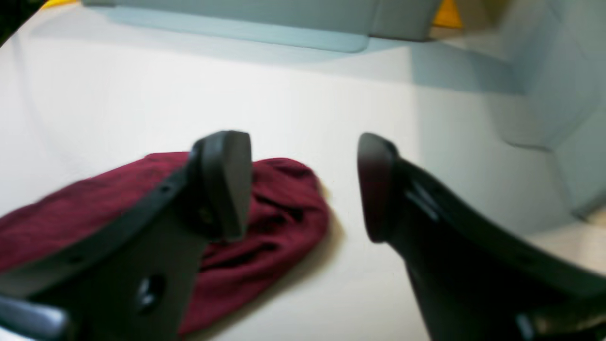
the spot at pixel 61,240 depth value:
26 centimetres
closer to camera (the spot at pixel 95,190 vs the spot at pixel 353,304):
The spot at pixel 353,304
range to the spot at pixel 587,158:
28 centimetres
